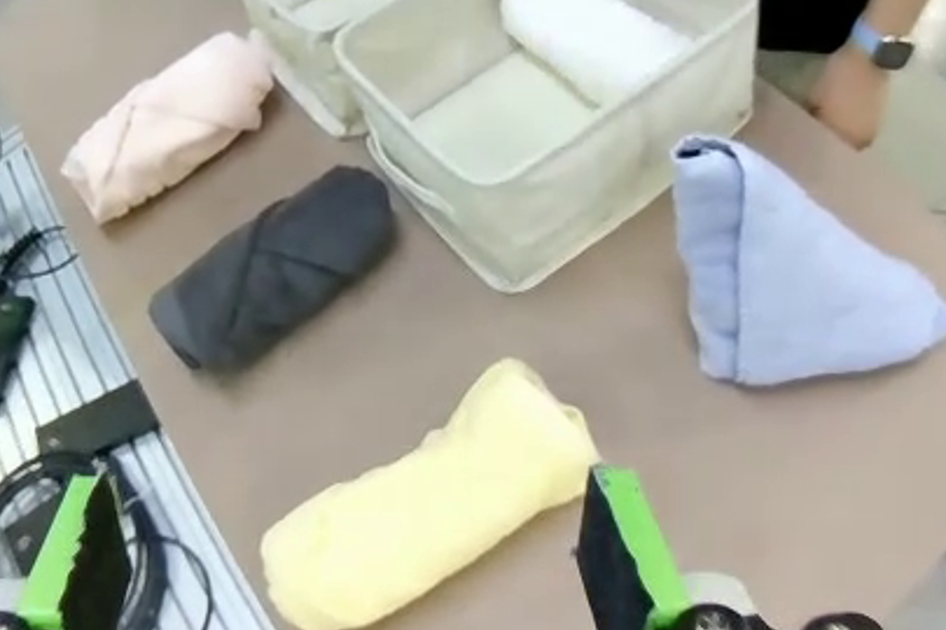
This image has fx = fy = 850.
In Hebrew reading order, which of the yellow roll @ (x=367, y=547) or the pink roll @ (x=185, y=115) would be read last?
the pink roll

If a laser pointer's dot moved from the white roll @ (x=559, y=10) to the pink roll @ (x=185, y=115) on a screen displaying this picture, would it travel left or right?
left

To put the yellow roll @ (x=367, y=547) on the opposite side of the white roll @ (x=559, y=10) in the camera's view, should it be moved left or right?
right

